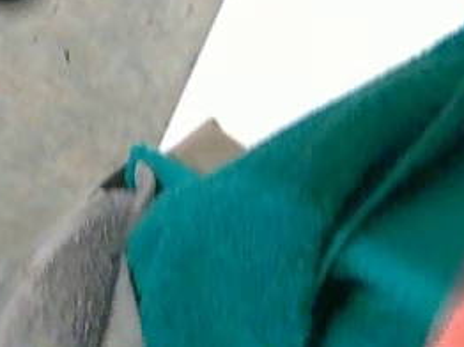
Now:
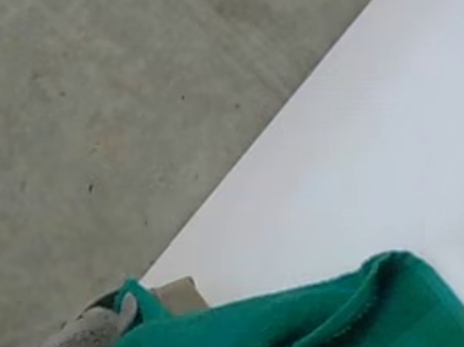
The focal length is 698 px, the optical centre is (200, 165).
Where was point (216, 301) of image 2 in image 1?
[256, 139]
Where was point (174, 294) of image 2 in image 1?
[197, 147]
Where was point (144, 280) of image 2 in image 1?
[160, 144]
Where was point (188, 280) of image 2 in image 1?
[211, 123]
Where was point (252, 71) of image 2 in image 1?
out of view
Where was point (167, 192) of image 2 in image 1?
[160, 35]
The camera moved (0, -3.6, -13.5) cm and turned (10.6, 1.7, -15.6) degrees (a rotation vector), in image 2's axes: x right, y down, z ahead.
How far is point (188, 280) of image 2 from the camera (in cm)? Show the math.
In image 1: (211, 123)
Lens distortion: small
Without the rotation = (211, 123) rotated by (-10.6, -1.7, 15.6) degrees = (184, 253)
Shift in y = 253 - 280 = -27 px
Pixels from centre = 253 - 165 = 88 px
Depth = (focal length × move down - pixels from centre × move ahead) / shift = (698 × (-3.6) - 88 × (-13.5)) / (-27) = (-2512.8 - (-1188)) / (-27) = -1324.8 / (-27) = 49.1 cm
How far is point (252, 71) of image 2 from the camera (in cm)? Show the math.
In image 1: out of view, so can't triangulate
Depth ≈ 72.8 cm
